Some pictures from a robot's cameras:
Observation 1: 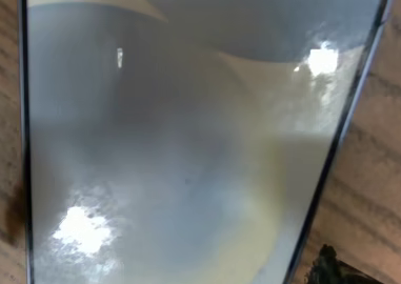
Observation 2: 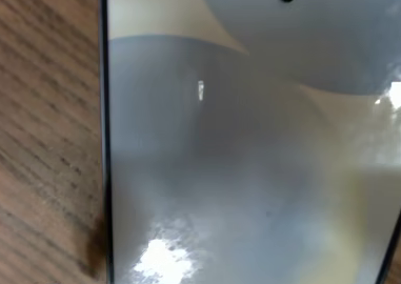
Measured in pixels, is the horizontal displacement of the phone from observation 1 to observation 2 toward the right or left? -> Right
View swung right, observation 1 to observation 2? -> No
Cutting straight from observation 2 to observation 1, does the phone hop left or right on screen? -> Left
